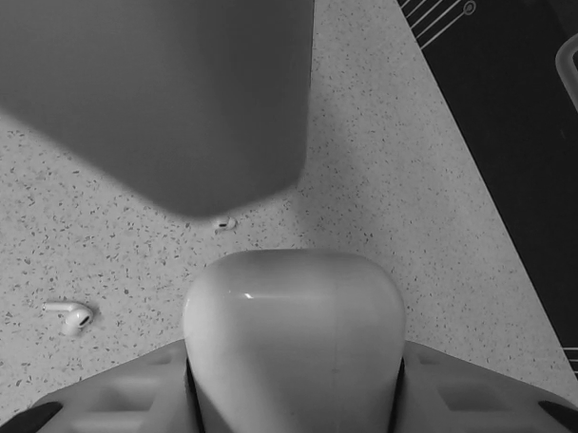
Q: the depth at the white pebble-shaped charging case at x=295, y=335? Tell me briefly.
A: About 63 millimetres from the camera.
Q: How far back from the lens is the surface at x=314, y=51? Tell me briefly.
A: Approximately 464 millimetres.
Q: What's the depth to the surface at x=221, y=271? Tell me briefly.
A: Roughly 69 millimetres.
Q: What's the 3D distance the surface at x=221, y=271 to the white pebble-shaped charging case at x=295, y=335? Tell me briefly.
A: Roughly 18 millimetres.
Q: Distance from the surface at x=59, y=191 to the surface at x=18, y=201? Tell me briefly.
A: roughly 27 millimetres
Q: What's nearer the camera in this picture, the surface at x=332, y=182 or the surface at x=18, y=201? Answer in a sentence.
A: That's the surface at x=18, y=201.
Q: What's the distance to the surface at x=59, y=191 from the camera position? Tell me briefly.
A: Estimated at 288 millimetres.
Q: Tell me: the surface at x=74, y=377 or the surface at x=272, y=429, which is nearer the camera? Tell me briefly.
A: The surface at x=272, y=429.
